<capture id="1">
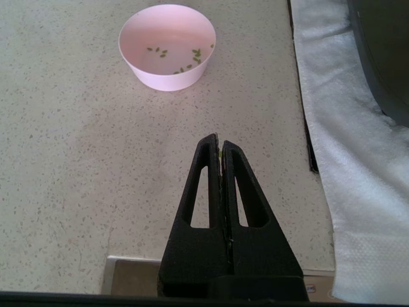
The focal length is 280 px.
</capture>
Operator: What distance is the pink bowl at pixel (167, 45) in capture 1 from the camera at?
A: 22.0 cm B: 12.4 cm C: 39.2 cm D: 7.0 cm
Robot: C
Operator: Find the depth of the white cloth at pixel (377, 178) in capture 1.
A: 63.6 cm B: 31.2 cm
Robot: B
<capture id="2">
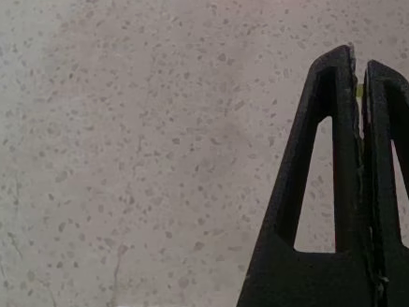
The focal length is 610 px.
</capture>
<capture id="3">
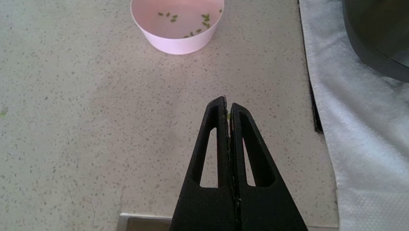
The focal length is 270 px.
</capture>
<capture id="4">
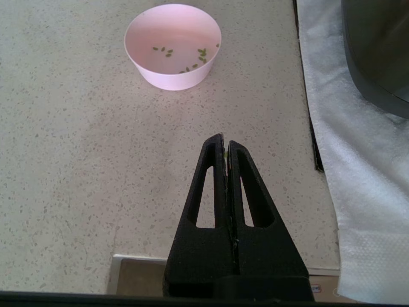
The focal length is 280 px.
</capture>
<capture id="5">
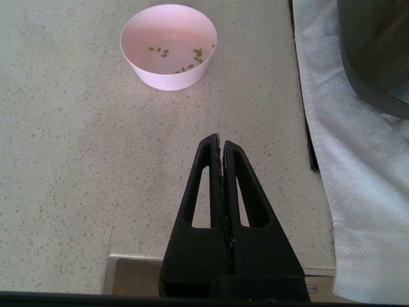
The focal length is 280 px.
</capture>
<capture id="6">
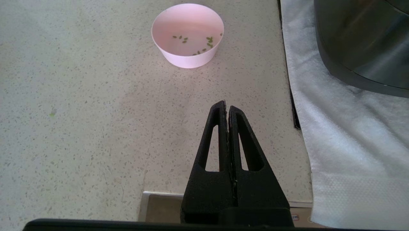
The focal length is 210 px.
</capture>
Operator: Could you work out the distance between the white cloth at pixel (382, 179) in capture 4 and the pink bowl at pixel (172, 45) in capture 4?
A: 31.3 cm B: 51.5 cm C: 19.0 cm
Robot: A
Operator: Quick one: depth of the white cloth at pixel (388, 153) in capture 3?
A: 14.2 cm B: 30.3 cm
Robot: B
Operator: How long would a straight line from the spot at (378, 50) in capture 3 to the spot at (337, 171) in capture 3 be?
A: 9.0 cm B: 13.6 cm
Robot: B
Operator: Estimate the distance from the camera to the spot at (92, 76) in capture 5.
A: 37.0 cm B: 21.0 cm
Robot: A
